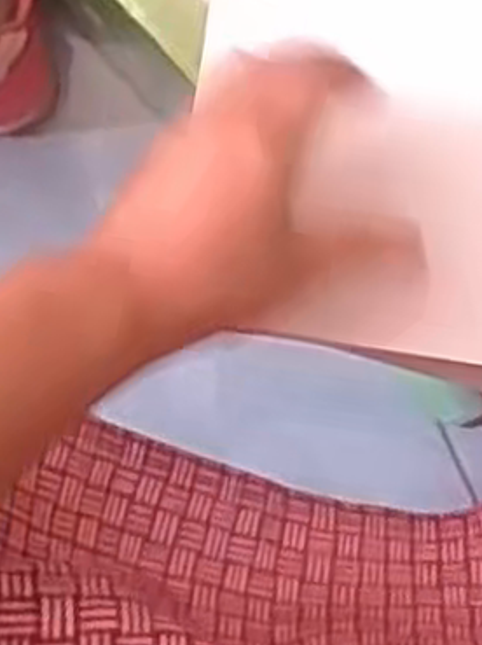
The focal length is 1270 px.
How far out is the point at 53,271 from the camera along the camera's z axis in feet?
1.23

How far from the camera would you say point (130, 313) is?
389 mm

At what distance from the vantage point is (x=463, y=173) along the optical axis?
0.54 m

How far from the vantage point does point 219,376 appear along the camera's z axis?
0.77m

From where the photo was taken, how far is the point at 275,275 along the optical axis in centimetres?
42.8

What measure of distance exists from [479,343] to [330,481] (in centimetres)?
29.1

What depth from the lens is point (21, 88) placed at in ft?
2.50

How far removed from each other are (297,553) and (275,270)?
0.16m

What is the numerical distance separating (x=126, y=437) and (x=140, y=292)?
0.14 m

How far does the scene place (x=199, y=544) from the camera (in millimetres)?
528

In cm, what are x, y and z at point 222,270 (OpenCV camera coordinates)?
(-0.6, -1.7, 41.2)

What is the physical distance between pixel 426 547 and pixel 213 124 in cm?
22.4

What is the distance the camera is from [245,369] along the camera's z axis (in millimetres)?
772

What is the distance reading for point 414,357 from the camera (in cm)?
49.7

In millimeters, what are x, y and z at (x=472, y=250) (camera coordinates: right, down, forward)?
(96, -30, 523)

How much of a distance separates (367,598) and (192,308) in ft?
0.60

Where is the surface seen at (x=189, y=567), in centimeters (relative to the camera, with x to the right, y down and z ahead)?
(-2.0, 9.6, 52.4)
